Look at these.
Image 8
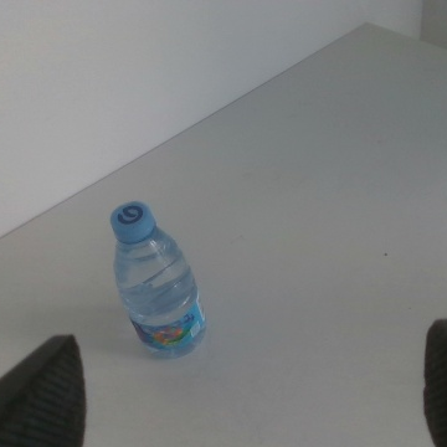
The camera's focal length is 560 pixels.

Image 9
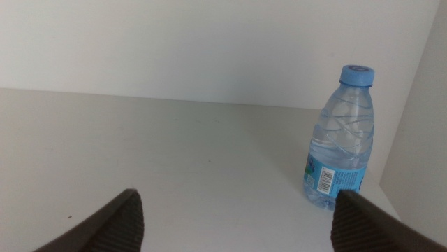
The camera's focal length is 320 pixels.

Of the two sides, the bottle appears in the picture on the right.
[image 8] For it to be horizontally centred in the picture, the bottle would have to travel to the right.
